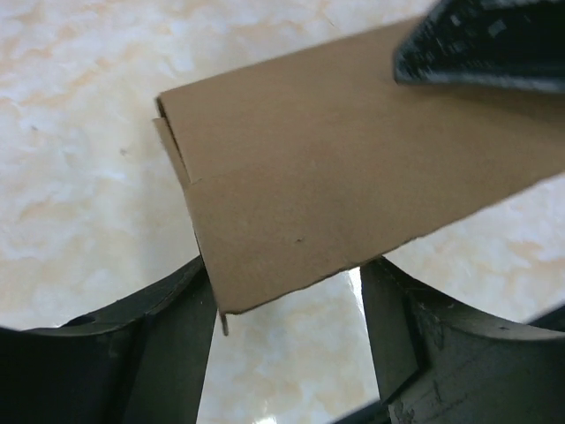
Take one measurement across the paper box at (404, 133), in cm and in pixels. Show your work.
True size ≈ 12.7 cm
Opposite edges: (188, 207), (525, 92)
Size in pixels = √((525 - 188)² + (207 - 92)²) = 356 px
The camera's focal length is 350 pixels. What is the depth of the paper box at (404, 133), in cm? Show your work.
Distance from the camera = focal length × true size / size in pixels = 350 × 12.7 / 356 = 12.5 cm
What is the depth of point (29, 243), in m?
0.195
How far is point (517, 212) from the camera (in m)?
0.245
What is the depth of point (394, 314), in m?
0.099
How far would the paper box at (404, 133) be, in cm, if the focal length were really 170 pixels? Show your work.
Distance from the camera = focal length × true size / size in pixels = 170 × 12.7 / 356 = 6.1 cm
